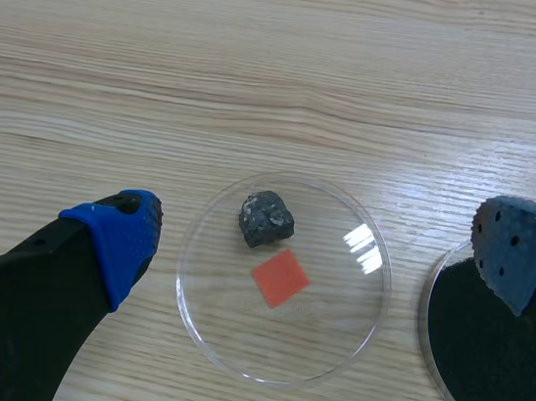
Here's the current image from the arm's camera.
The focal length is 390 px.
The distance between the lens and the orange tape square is 171 mm.
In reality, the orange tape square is 21 mm wide.
